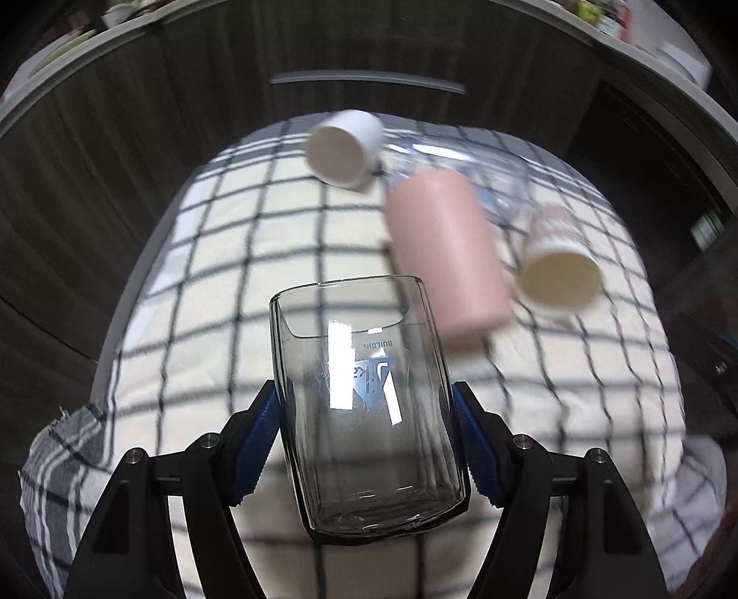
[INFO] patterned cup (x, y): (x=556, y=258)
[INFO] closer: pixel (x=520, y=463) or the cloth located at (x=222, y=295): pixel (x=520, y=463)
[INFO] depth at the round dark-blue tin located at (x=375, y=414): no round dark-blue tin in view
[INFO] range to the small cup located at (x=344, y=148): 9 inches
[INFO] measured depth of pixel (x=504, y=259): 9 inches
[INFO] tall cup position in the image: (x=443, y=249)
[INFO] pixel (x=241, y=186) depth from viewpoint: 10 inches
